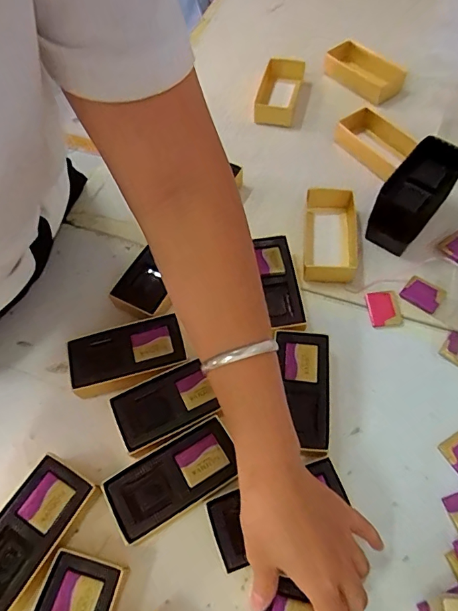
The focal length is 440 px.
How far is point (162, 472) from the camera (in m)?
0.371
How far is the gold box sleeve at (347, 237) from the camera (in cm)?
51.7
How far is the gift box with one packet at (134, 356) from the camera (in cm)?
44.6
